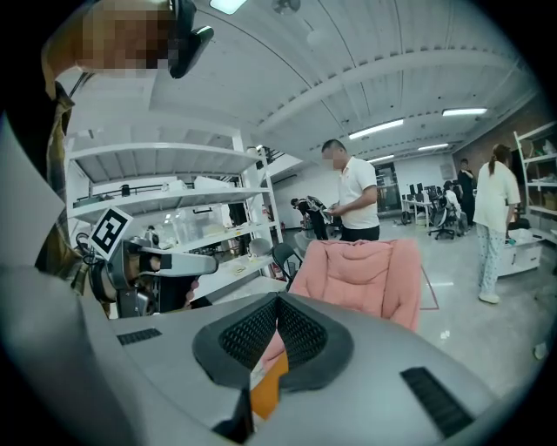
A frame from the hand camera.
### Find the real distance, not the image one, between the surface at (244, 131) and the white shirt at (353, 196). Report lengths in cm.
209.7 cm

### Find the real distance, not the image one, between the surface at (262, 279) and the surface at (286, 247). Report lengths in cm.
84.4 cm

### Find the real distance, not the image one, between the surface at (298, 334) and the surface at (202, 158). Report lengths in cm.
157.9 cm

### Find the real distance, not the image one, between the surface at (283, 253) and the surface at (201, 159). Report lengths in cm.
134.7 cm

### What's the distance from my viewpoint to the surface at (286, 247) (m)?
The camera is 1.491 m from the surface at (286, 247).

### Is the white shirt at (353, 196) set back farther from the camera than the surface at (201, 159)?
No.

